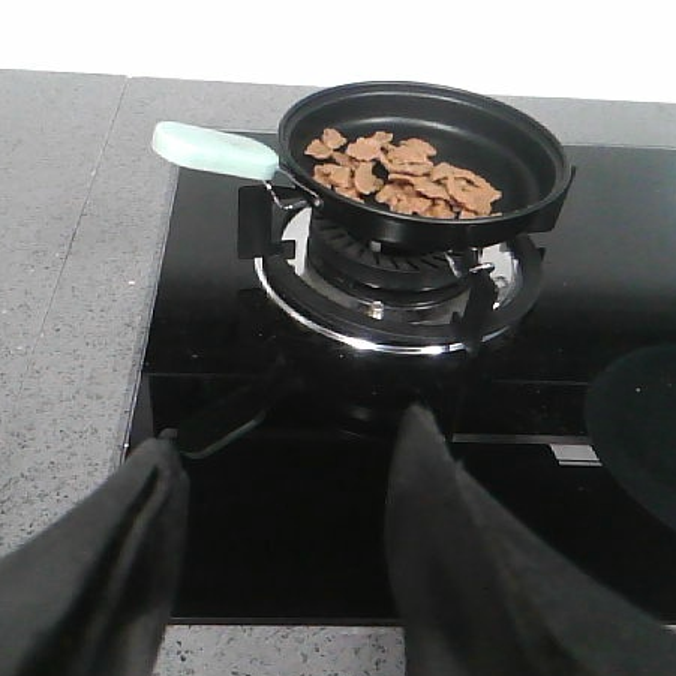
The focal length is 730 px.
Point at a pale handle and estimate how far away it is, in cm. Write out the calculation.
Pixel: (188, 146)
Edges: (154, 139), (278, 165)
Apparent span = sqrt((278 - 154)**2 + (165 - 139)**2) = 127 px
Real span ~ 6.2 cm
Distance from the camera = focal length * real span / apparent span = 730 * 6.2 / 127 = 35.6 cm
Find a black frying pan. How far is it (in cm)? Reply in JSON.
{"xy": [484, 135], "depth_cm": 46.3}
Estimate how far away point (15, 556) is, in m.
0.081
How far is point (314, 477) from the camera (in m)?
0.351
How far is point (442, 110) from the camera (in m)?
0.472
